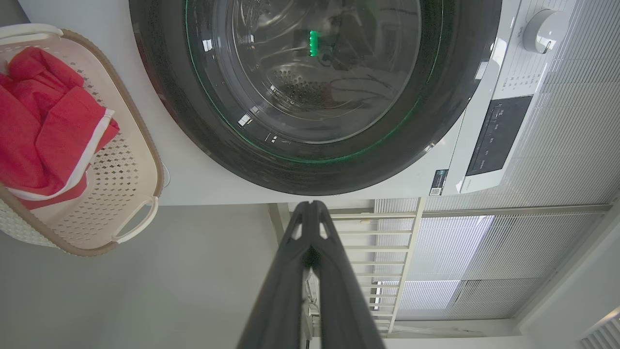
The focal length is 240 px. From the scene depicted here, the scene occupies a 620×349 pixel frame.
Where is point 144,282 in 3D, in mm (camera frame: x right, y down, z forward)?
(-455, 261, 628)

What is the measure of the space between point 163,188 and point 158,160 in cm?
6.8

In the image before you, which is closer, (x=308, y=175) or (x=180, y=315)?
(x=308, y=175)

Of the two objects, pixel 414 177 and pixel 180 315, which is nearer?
pixel 414 177

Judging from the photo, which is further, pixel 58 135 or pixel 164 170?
pixel 164 170

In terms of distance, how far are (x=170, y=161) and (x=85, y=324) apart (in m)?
0.378

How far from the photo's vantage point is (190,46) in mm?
333

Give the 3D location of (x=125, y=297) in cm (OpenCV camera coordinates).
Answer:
(-45.9, 27.2, 56.2)

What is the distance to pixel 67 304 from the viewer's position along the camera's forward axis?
1.384 feet

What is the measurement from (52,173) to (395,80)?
504 millimetres

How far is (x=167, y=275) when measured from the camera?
723 millimetres

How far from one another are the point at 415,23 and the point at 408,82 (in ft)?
0.260

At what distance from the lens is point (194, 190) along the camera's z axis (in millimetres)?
494

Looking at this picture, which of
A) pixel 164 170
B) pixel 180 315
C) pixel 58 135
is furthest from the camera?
pixel 180 315

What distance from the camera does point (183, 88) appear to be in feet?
1.142

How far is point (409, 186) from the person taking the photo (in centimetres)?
50.0

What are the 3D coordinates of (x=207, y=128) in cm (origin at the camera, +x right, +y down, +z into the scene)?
(-17.1, -9.5, 38.3)

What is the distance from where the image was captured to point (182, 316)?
785mm

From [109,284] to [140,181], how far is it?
0.279 meters

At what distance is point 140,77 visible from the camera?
0.370m

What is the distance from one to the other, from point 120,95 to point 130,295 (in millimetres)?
491

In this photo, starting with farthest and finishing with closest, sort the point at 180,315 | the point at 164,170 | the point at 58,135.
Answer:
the point at 180,315
the point at 164,170
the point at 58,135

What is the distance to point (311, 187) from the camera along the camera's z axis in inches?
17.86
